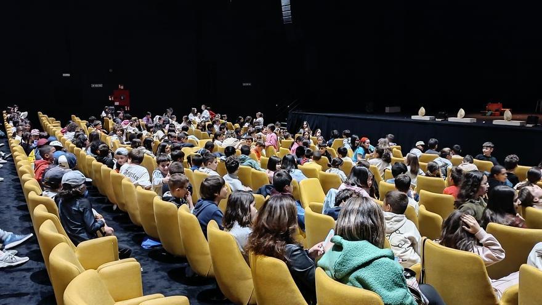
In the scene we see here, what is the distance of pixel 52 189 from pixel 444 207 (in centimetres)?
388

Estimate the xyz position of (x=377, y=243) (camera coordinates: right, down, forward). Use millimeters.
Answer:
(537, 458, 2367)

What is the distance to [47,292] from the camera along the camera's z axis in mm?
4090

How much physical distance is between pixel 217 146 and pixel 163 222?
186 inches

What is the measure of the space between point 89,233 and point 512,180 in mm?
5213

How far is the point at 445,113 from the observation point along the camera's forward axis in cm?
1344

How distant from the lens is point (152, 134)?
11.1 metres

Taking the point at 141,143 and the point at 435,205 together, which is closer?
the point at 435,205

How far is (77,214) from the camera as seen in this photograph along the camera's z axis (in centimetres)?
407

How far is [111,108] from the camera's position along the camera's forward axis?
17.8 metres

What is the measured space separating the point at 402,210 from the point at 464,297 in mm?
763

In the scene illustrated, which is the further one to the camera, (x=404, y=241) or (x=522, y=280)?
(x=404, y=241)

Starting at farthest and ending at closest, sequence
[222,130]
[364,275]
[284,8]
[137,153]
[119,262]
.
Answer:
[284,8], [222,130], [137,153], [119,262], [364,275]

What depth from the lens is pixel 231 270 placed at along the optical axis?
3303 mm

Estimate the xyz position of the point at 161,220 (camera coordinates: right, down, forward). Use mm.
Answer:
(-1007, 630, 4316)

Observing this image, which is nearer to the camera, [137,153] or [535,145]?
[137,153]

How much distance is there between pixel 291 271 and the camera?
2.86 metres

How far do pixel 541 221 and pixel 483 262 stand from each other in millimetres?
1523

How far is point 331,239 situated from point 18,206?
6168 millimetres

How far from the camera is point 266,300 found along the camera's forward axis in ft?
9.39

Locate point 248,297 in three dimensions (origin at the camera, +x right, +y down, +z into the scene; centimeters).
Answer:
(-16, 103, 335)

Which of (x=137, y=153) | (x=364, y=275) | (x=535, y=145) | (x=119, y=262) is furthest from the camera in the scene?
(x=535, y=145)

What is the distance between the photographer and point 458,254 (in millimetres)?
2816
